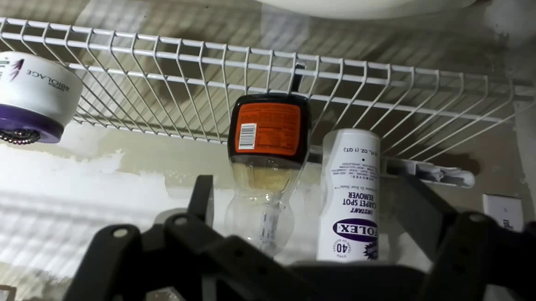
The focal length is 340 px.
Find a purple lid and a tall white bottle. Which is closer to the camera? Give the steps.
Purple lid: at (18, 119), depth ≈ 38.3 cm
Tall white bottle: at (351, 194), depth ≈ 43.8 cm
Comparison: 38.3 < 43.8
Closer to the camera: purple lid
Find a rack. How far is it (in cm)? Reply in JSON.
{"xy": [138, 36], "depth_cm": 37.8}
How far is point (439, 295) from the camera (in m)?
0.074
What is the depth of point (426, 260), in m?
0.611
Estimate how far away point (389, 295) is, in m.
0.084
